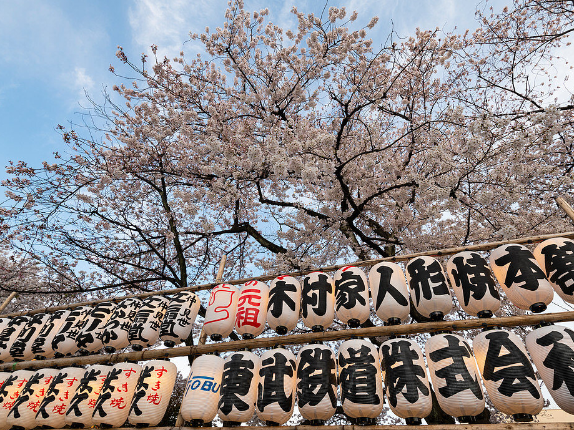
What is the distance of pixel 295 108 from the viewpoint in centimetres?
989

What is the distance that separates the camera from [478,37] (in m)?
8.31

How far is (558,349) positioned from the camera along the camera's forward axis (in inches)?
117

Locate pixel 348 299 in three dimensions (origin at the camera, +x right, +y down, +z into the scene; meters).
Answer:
(0.98, 1.33, 4.42)

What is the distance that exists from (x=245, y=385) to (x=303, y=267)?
4393 millimetres

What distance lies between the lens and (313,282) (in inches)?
192

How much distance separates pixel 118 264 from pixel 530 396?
1242cm

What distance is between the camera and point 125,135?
9.96m

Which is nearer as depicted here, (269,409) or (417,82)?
(269,409)

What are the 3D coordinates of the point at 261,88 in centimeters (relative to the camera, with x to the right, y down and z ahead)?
(-82, -423, 960)

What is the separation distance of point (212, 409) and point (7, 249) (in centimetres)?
1669

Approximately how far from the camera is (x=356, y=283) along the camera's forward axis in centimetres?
457

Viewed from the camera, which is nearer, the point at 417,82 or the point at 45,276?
the point at 417,82

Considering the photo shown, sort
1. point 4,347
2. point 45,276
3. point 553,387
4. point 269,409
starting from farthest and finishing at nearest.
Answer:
point 45,276
point 4,347
point 269,409
point 553,387

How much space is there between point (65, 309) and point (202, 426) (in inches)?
180

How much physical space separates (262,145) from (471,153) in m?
5.48

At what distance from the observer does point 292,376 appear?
4.07 m

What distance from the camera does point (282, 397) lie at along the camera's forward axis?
151 inches

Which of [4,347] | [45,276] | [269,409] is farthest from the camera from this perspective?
[45,276]

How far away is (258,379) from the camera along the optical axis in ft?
13.6

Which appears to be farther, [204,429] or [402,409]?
[204,429]

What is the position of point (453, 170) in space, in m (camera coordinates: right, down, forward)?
(4.18, -1.13, 6.89)

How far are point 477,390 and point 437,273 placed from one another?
1550mm
